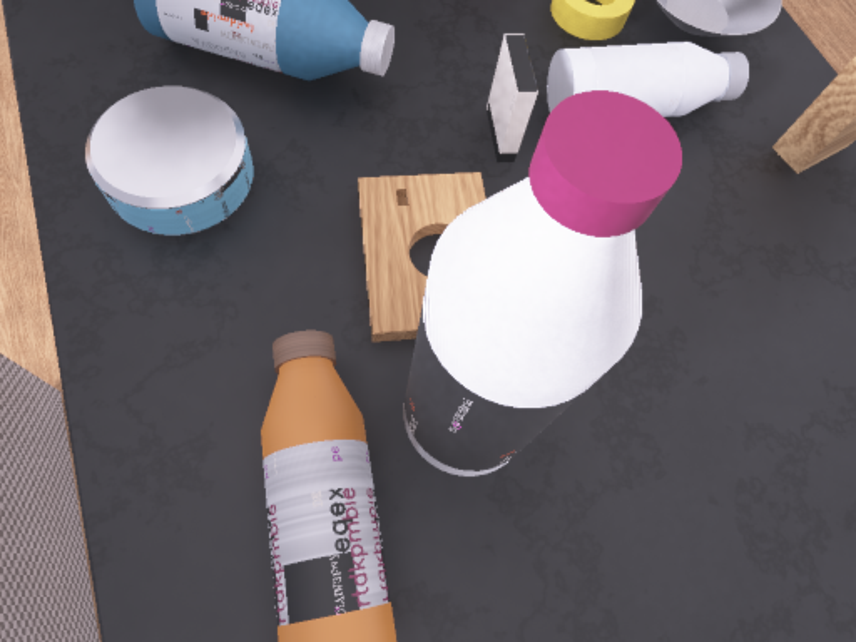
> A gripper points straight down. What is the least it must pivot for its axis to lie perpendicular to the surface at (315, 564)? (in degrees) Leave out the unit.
10
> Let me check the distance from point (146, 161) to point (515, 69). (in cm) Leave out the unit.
20.9
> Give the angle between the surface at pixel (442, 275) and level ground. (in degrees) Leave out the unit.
64
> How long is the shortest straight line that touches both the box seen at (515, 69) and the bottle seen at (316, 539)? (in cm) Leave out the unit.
16.5
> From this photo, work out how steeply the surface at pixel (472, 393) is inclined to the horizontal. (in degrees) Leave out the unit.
90
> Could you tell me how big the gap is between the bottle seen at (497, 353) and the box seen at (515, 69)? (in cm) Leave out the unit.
13.3
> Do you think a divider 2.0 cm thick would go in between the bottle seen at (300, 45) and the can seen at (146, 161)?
Yes
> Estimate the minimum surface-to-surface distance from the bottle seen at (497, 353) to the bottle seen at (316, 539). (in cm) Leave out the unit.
2.2
